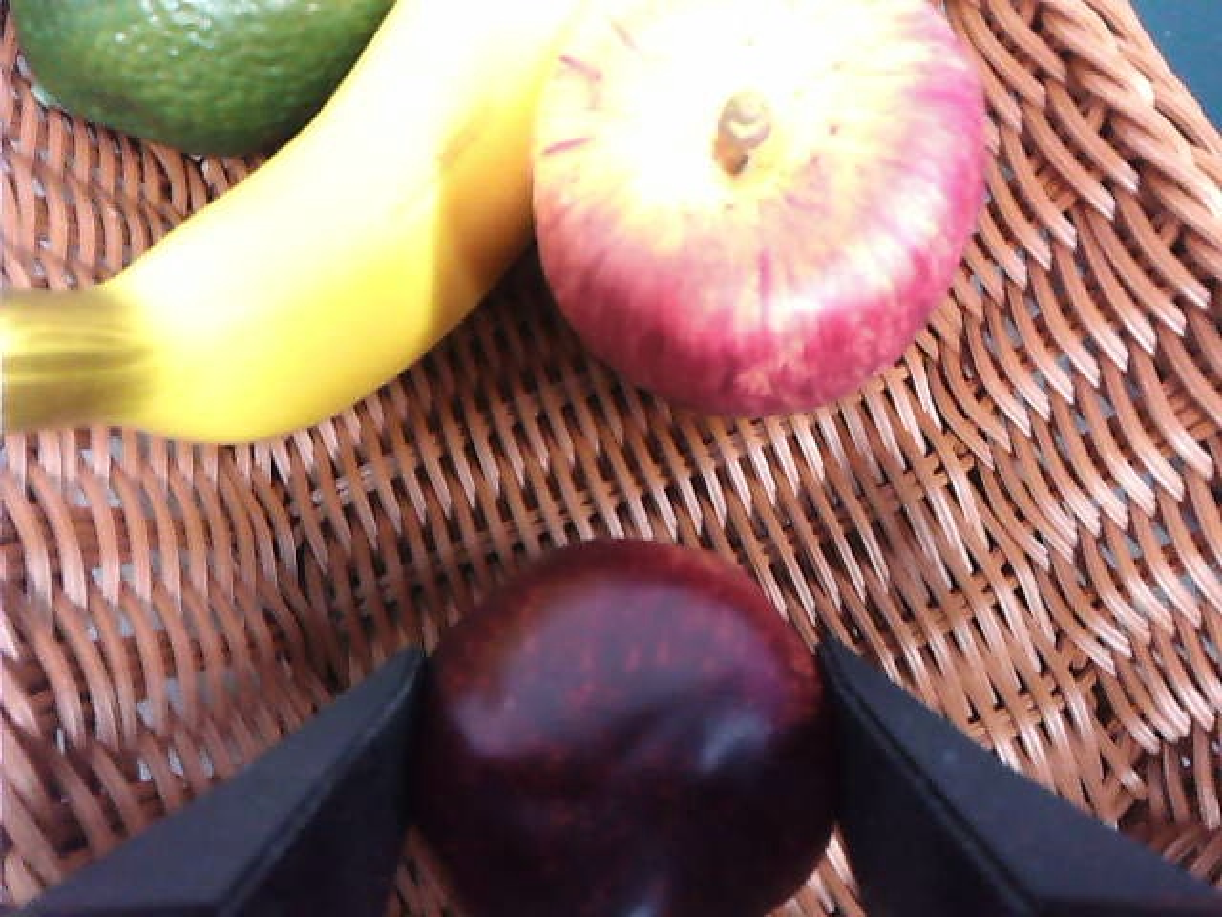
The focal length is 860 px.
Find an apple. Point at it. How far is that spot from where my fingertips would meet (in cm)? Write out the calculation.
Where the fingertips would meet: pixel (632, 668), depth ≈ 12.3 cm
Apple: pixel (762, 191), depth ≈ 11.8 cm
Ahead = object depth - fingertip depth = 11.8 - 12.3 = -0.5 cm
Right of the fingertips ≈ 1.8 cm
Down from the fingertips ≈ -6.6 cm
Straight-line distance = sqrt(ahead^2 + right^2 + down^2) = sqrt((-0.5)^2 + 1.8^2 + (-6.6)^2) = 6.9 cm
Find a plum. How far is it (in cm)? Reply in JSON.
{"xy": [629, 726], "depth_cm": 9.9}
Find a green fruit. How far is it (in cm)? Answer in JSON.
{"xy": [193, 65], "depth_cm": 15.7}
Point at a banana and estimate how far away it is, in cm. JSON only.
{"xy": [289, 287], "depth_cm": 13.0}
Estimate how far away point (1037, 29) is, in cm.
13.8
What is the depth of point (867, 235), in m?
0.115
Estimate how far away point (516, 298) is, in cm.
18.5
